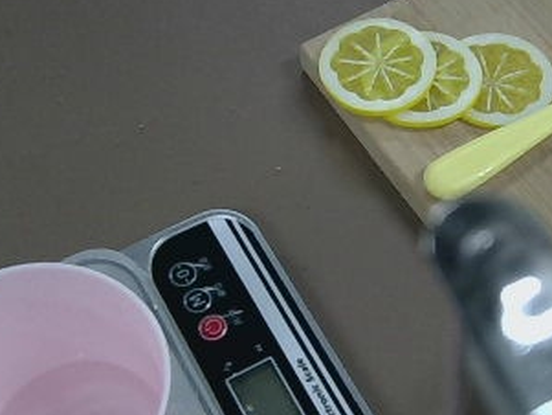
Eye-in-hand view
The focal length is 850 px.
Input: Compute the depth of the spot at (125, 357) in camera coordinates. Tell me briefly.
Output: 29.8 cm from the camera.
Input: Distance from camera to the spot at (285, 287): does it exceed 20 cm?
Output: yes
Input: What's the range from the camera to the spot at (248, 375)? Tell me briefly.
Output: I'd say 34.6 cm.
